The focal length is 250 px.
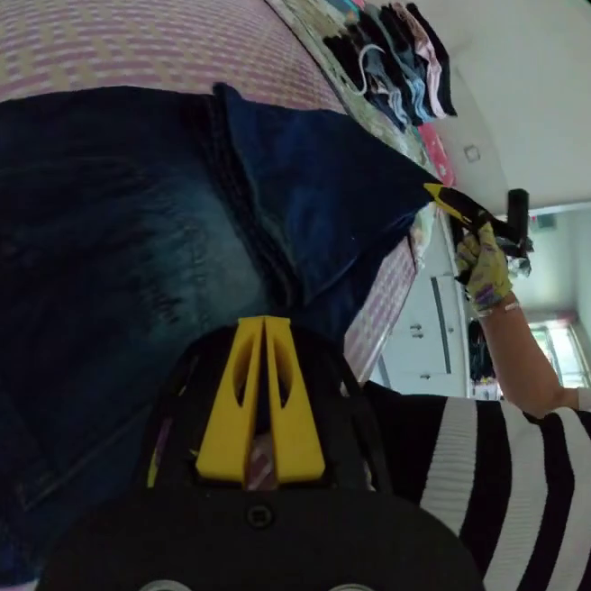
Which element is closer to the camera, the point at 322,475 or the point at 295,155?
the point at 322,475

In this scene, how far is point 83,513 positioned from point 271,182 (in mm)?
255

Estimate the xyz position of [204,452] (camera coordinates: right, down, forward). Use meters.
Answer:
(-0.025, 0.043, 0.059)

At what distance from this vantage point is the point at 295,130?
260 millimetres

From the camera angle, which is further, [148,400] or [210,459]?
[148,400]

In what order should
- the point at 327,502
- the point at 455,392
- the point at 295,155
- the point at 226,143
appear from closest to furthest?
the point at 327,502 < the point at 226,143 < the point at 295,155 < the point at 455,392

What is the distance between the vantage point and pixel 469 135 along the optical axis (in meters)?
1.205

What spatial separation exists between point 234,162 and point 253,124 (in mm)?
72

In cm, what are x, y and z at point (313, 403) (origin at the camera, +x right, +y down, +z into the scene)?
(0.6, 3.5, 7.9)

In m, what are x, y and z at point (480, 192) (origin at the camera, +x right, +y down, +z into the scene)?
(1.232, -0.703, 1.369)

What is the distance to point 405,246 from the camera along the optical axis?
1.719 feet

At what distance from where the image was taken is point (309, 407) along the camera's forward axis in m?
0.076

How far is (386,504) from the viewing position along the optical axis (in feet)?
0.144

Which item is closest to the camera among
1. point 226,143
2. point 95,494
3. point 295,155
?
point 95,494

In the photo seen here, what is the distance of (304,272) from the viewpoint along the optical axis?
0.658 feet

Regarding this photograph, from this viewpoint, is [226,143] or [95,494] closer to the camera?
[95,494]

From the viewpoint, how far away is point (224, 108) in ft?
0.500

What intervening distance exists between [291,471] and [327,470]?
10 millimetres

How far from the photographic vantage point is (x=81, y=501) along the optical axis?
64 mm

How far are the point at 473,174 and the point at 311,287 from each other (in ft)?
5.905

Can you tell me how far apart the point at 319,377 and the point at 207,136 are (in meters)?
0.181

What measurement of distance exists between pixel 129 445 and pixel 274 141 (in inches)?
10.54

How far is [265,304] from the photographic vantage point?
178 millimetres
